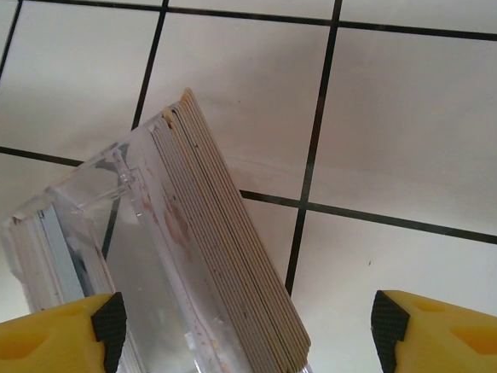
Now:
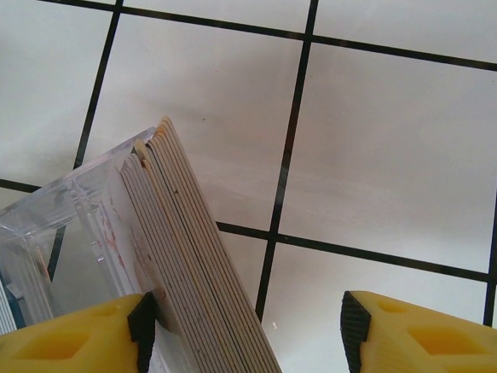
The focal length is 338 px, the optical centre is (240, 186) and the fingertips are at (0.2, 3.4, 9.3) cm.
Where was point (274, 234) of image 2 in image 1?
[305, 203]
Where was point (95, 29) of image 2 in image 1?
[145, 29]
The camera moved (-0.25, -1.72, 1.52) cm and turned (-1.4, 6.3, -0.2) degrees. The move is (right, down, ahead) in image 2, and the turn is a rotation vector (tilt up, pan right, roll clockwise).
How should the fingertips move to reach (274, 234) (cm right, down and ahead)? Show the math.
Same point in image 1: (305, 203)
Lens distortion: small
Corrected for the turn = (305, 203) rotated by (1.4, -6.3, 0.2) degrees = (267, 195)
Shift in y = 195 − 234 = -39 px
Pixels from centre = 195 − 186 = 9 px
Depth = (focal length × move down − pixels from centre × move ahead) / shift = (338 × (-1.72) − 9 × 1.52) / (-39) = (-581.36 − 13.68) / (-39) = -595.04 / (-39) = 15.3 cm
Right of the camera = (x − centre x) × depth / focal length = (274 − 240) × 15.3 / 338 = 1.5 cm
Down from the camera = (y − centre y) × depth / focal length = (234 − 186) × 15.3 / 338 = 2.2 cm
From the fingertips = (right, down, depth) − fingertips = (1.5, 2.2, 15.3) − (0.2, 3.4, 9.3) = (1.3, -1.2, 6.0) cm
Between the fingers? no
